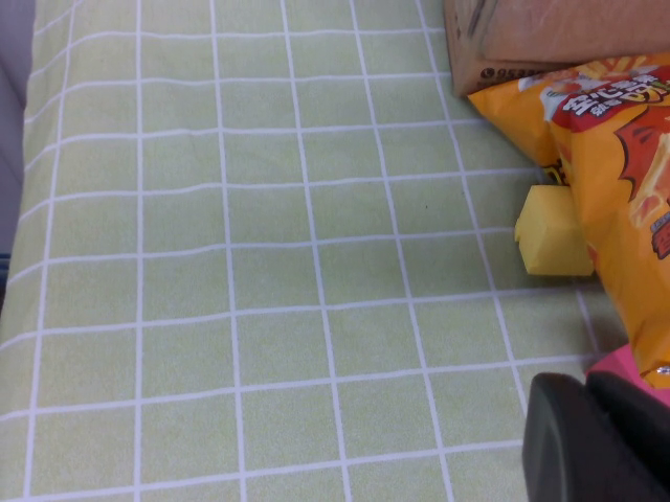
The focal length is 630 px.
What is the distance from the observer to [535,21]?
0.352 meters

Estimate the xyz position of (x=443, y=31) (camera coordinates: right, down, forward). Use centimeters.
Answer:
(8.1, -16.3, 45.3)

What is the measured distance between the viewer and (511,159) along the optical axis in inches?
15.88

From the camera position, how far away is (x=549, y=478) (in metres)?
0.099

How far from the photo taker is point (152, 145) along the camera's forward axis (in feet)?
1.268

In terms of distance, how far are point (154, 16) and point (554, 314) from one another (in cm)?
32.7

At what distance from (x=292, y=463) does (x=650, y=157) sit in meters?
0.214

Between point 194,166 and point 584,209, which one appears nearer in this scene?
point 584,209

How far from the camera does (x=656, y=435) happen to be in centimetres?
8.8

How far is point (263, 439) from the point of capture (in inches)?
12.29

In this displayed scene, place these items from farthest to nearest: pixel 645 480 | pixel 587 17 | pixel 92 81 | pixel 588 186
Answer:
pixel 92 81
pixel 587 17
pixel 588 186
pixel 645 480

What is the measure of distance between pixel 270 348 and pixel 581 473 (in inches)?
10.33

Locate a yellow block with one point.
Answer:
(554, 231)

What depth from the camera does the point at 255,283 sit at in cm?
34.9

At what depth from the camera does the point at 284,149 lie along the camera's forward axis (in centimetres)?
39.4

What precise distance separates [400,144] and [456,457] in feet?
0.634

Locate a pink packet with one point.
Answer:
[633,369]

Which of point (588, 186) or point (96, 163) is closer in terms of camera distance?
point (588, 186)

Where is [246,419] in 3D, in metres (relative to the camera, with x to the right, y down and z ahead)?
(-0.042, 0.080, 0.315)
